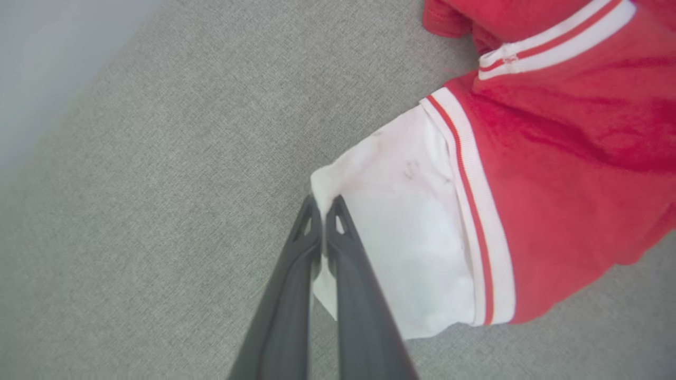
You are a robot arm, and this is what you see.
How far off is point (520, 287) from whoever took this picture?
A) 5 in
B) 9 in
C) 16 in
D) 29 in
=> A) 5 in
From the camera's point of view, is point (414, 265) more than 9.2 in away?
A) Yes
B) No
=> B) No
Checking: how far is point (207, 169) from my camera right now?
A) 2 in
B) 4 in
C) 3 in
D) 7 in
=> D) 7 in
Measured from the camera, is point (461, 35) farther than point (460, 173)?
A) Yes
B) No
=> A) Yes
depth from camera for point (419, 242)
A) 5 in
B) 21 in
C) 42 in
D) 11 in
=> A) 5 in
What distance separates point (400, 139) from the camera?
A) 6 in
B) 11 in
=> A) 6 in
